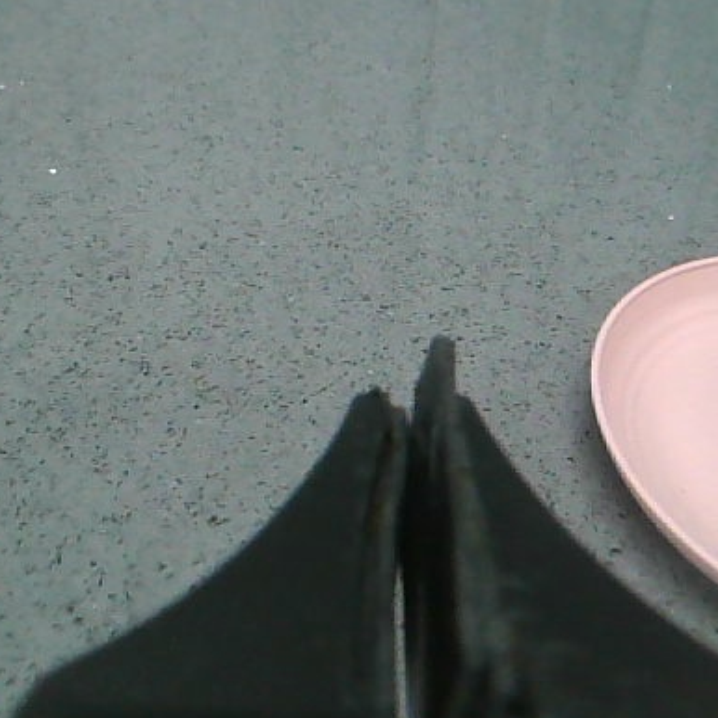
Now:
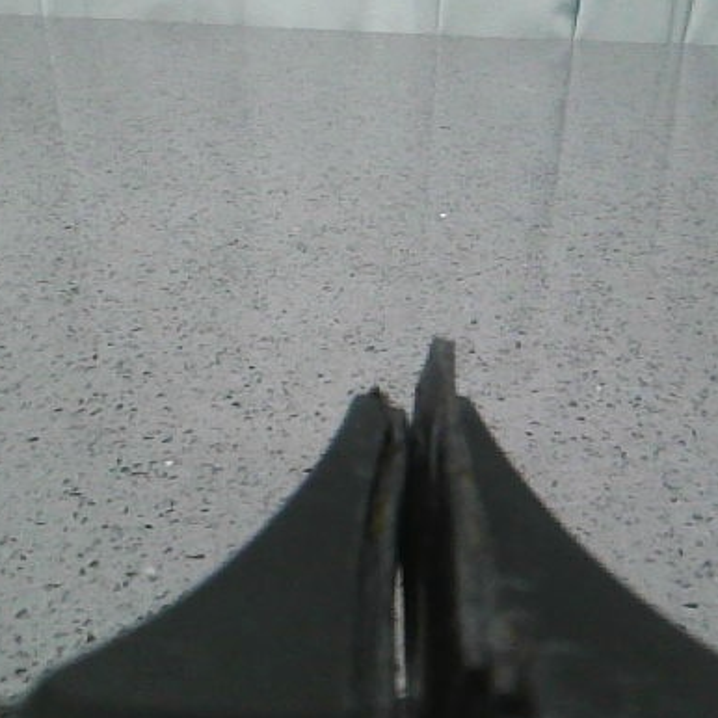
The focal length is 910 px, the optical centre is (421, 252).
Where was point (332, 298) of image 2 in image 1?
[175, 445]
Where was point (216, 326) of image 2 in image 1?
[56, 504]
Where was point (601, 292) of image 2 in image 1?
hidden
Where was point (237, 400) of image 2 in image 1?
[78, 618]
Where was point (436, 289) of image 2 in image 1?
[280, 418]
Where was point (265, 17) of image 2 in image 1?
out of view
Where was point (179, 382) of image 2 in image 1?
[20, 597]
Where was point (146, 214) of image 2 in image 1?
out of view
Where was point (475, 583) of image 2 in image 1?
on the gripper
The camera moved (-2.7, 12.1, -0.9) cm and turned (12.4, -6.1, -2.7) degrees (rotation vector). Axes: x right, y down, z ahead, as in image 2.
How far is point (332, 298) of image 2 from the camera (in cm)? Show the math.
In image 1: (175, 445)
Lens distortion: small
Corrected for the turn = (175, 445) rotated by (-12.4, 6.1, 2.7) degrees = (249, 646)
Parallax in y = 646 - 298 = 348 px
Pixels from centre = 646 - 252 = 394 px
Depth = (focal length * move down - pixels from centre * move ahead) / parallax = (910 * 12.1 - 394 * (-0.9)) / 348 = (11011 - (-354.6)) / 348 = 11365.6 / 348 = 32.7 cm
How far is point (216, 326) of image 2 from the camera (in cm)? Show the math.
In image 1: (56, 504)
Lens distortion: small
Corrected for the turn = (56, 504) rotated by (-12.4, 6.1, 2.7) degrees = (122, 702)
Parallax in y = 702 - 326 = 376 px
Pixels from centre = 702 - 252 = 450 px
Depth = (focal length * move down - pixels from centre * move ahead) / parallax = (910 * 12.1 - 450 * (-0.9)) / 376 = (11011 - (-405)) / 376 = 11416 / 376 = 30.4 cm
